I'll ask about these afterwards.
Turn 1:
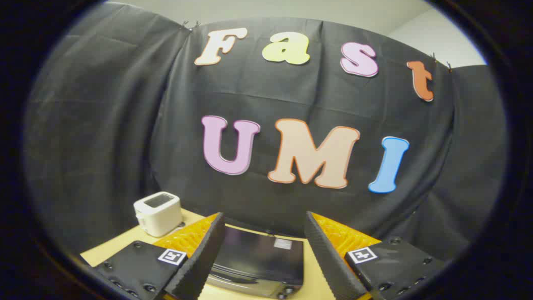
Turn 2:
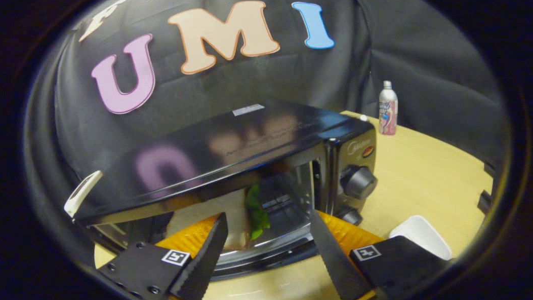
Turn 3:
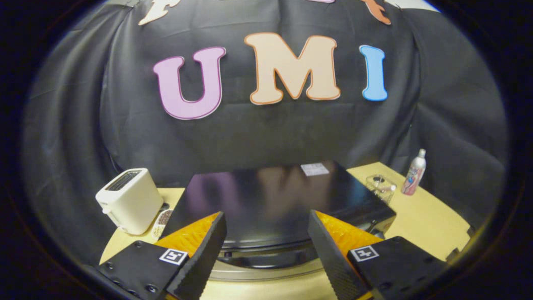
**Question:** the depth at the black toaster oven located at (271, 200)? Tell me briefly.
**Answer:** The depth is 0.24 m.

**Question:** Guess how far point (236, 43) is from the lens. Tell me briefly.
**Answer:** It's about 0.47 m away.

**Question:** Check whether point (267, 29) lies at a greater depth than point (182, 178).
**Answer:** no

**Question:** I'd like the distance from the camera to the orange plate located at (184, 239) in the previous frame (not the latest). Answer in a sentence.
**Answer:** The orange plate located at (184, 239) in the previous frame (not the latest) sits about 0.09 m away.

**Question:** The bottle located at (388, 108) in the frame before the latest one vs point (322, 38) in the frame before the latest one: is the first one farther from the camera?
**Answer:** no

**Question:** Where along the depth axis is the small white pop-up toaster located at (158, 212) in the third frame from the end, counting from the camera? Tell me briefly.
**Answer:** That's 0.50 m.

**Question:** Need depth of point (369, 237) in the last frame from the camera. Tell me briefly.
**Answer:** Close to 0.08 m.

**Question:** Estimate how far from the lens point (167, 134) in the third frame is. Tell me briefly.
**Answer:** Roughly 0.59 m.

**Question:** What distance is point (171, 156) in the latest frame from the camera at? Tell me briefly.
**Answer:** Roughly 0.62 m.

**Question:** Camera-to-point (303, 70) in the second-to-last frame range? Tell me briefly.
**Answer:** 0.57 m or so.

